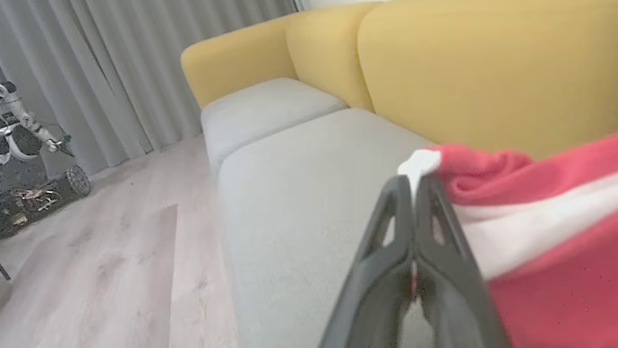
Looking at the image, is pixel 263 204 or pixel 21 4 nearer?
pixel 263 204

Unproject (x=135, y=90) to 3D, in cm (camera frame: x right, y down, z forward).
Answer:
(-124.3, -62.2, 352.6)

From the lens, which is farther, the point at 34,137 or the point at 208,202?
the point at 34,137

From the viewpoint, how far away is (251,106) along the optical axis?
217.7 cm

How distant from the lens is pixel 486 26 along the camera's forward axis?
793 millimetres

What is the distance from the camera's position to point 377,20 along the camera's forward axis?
53.52 inches

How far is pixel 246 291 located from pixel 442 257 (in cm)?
76.8

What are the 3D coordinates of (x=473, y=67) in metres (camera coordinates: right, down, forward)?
(0.336, -0.221, 0.854)

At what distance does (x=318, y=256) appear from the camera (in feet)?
2.526

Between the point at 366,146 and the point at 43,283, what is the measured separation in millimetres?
1596

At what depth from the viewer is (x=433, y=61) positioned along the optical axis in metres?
1.012

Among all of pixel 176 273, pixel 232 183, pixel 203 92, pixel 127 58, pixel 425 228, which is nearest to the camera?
pixel 425 228

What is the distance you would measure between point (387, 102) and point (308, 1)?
1.918m

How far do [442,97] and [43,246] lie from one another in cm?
225.0

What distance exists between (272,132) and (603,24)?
4.030 feet

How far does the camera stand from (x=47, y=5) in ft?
10.684

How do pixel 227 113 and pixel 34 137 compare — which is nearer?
pixel 227 113

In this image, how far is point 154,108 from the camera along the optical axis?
3.590 meters

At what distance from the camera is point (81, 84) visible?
343.5cm

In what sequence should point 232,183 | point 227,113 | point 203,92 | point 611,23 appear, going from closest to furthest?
point 611,23 → point 232,183 → point 227,113 → point 203,92

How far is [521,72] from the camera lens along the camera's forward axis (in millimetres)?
707

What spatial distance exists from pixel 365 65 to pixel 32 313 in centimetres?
151.3

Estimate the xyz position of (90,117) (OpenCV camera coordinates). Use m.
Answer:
(-1.527, -0.409, 3.505)
